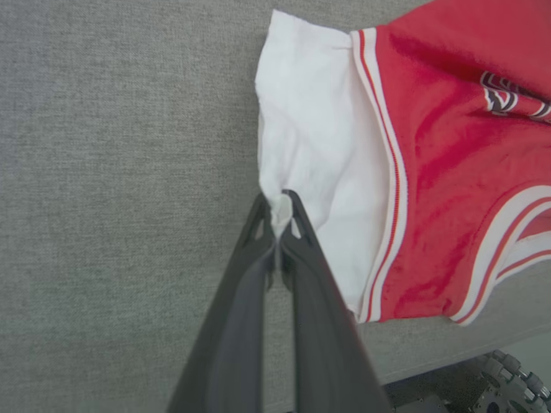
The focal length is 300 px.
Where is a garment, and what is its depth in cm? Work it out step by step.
Location: (461, 125)
Endpoints: (429, 3), (493, 286)
Span in pixels = √((493 − 429)² + (286 − 3)²) = 290 px
Physical span ≈ 19.0 cm
Depth = focal length × physical span ÷ span in pixels = 300 × 19.0 ÷ 290 = 19.7 cm
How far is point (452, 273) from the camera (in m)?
0.19
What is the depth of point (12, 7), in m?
0.14
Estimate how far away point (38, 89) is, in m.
0.13
